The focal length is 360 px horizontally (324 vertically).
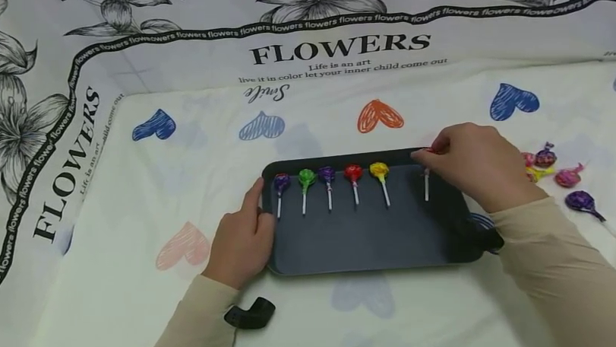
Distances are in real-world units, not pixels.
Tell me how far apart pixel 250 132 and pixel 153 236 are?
24.8 cm

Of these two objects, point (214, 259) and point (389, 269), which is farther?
point (389, 269)

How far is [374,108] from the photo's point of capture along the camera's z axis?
638mm

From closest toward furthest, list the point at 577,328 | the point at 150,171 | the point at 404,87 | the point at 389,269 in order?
the point at 577,328 < the point at 389,269 < the point at 150,171 < the point at 404,87

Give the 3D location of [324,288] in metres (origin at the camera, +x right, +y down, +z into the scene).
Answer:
(0.019, 0.165, 0.482)

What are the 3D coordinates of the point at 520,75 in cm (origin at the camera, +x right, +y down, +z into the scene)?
(36.9, -19.2, 66.4)

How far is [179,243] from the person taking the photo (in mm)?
511

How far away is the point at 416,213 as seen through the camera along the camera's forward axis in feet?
1.681

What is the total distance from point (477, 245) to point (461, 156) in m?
0.129

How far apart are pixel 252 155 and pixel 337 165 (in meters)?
0.144

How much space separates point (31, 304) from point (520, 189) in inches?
23.85

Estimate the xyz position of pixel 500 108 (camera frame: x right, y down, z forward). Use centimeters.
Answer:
(31.3, -12.0, 62.5)

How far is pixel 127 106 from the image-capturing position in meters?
0.667

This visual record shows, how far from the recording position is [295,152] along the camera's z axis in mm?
601

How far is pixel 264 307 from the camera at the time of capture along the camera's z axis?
1.459 feet

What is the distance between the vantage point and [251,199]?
483 millimetres

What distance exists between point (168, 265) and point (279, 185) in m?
0.204

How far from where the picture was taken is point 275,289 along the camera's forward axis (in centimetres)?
48.1

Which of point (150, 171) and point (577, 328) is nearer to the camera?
point (577, 328)

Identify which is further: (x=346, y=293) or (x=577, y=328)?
(x=346, y=293)

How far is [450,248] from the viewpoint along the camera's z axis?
480 mm

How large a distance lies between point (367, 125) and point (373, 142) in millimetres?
37

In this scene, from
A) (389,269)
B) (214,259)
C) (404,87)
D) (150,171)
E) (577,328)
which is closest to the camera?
(577,328)
